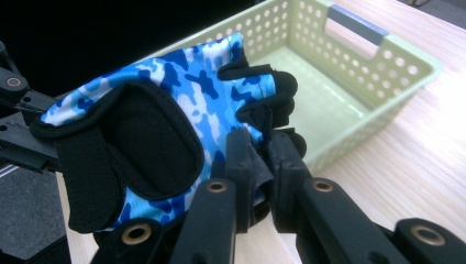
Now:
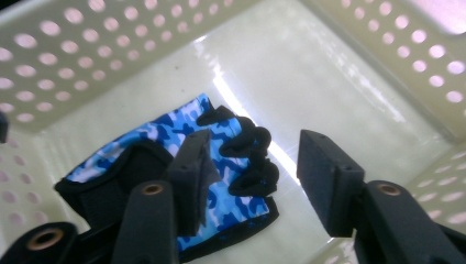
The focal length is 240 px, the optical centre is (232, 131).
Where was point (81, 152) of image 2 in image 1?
hidden
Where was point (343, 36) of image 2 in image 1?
[312, 63]
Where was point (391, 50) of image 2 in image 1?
[338, 67]
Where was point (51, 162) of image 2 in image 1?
hidden
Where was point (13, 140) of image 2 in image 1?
hidden
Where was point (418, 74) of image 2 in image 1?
[352, 77]
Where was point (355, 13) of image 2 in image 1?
[316, 50]
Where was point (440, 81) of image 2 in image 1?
[362, 79]
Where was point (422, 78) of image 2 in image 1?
[354, 79]
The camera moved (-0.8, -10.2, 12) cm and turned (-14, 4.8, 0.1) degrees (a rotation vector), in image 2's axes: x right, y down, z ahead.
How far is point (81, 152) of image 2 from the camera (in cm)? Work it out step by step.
Match in image 1: hidden, so can't triangulate
Depth ≈ 18.7 cm
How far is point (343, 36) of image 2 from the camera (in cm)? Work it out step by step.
Match in image 1: (312, 63)
Lens distortion: small
Without the rotation = (312, 63) rotated by (14, -4.8, -0.1) degrees = (297, -4)
Parallax in x = 297 - 343 = -46 px
Pixels from centre = 297 - 232 = 65 px
Depth = (focal length × move right - pixels from centre × move ahead) / parallax = (240 × (-0.8) - 65 × 12) / (-46) = (-192 - 780) / (-46) = -972 / (-46) = 21.1 cm
